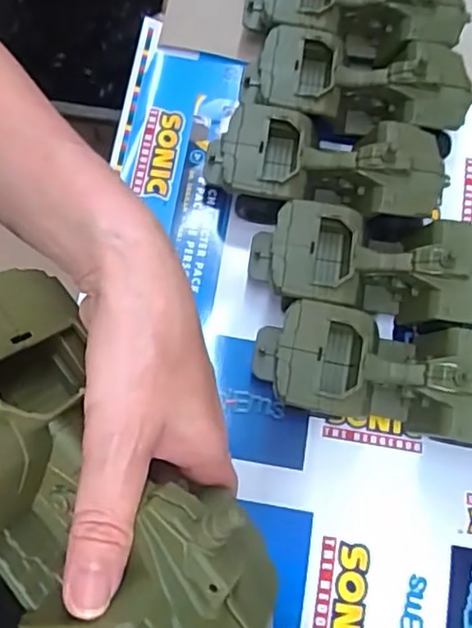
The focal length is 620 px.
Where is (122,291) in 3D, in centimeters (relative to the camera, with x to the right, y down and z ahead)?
(-4.1, -0.8, 22.1)

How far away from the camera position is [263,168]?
0.497 m

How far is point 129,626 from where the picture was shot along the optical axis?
0.197 meters

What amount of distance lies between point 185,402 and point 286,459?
0.957 feet

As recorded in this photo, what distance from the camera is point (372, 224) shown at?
51.7 cm

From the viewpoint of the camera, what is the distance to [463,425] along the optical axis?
0.443 metres

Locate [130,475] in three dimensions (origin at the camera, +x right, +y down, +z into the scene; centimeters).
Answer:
(-3.6, 5.5, 21.4)

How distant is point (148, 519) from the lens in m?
0.219

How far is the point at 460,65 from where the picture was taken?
1.682ft

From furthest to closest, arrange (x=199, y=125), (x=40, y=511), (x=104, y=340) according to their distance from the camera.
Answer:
(x=199, y=125) > (x=40, y=511) > (x=104, y=340)

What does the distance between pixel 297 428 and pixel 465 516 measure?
0.471 feet

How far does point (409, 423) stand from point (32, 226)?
0.335m

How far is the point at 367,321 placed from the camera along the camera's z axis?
1.504 ft

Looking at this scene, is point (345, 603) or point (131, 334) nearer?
point (131, 334)

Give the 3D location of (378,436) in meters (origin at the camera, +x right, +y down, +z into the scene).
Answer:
(0.114, 0.097, 0.505)

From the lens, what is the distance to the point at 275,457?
50.3cm

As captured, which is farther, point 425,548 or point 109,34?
point 109,34

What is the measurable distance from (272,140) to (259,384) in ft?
0.669

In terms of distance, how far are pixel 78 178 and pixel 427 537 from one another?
395mm

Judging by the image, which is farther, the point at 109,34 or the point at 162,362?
the point at 109,34

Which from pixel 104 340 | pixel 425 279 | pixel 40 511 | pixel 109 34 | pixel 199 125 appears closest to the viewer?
pixel 104 340

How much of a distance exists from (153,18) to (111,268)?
44.5 centimetres

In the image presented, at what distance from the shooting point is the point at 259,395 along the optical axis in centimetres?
51.1
